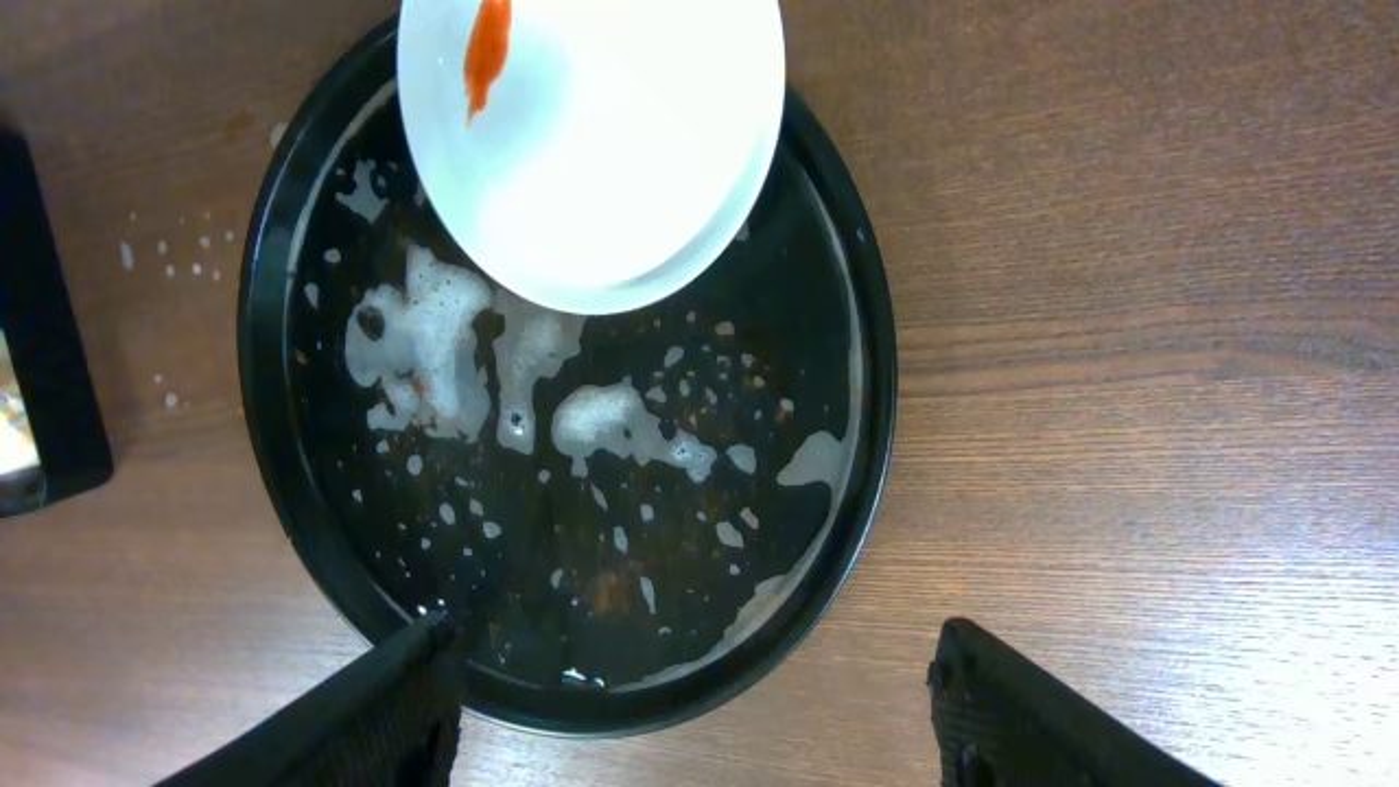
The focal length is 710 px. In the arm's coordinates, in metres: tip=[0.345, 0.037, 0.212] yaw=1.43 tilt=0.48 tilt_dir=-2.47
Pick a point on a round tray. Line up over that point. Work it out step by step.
Round tray: pixel (877, 374)
Going straight down, the gripper lands at: (873, 431)
Error right in the image ≈ 0.000 m
Error up in the image ≈ 0.022 m
Image right, in the arm's axes = (cos(yaw), sin(yaw)) = (cos(1.43), sin(1.43)) = (0.140, 0.990)
Image up, in the arm's axes = (-sin(yaw), cos(yaw)) = (-0.990, 0.140)
Move = error right × image right + error up × image up = 0.000 × (0.140, 0.990) + 0.022 × (-0.990, 0.140) = (-0.022, 0.003) m
New position = tip + move = (0.345, 0.037) + (-0.022, 0.003) = (0.323, 0.040) m
Length of the move = √((-0.022)² + 0.003²) = 0.022 m
Lined up to begin with (within 0.02 m)? 0.022 ≥ 0.02, so no
